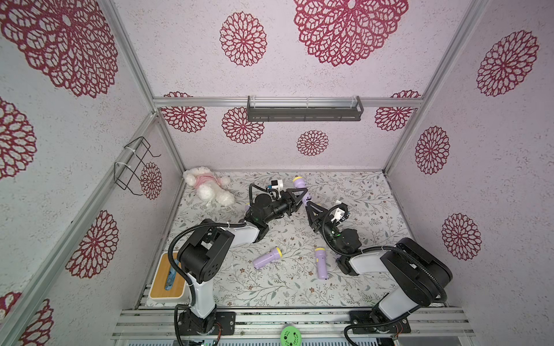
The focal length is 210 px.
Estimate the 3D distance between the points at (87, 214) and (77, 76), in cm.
38.7
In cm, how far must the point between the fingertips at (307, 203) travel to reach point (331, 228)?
12.7
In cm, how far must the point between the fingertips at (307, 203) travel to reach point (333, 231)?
14.1
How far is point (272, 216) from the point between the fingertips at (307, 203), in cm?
14.1
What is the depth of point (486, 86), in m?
0.689
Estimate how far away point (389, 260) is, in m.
0.495
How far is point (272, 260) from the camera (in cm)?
89.3
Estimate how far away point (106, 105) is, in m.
0.706
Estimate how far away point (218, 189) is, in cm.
106.5
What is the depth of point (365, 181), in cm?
119.6
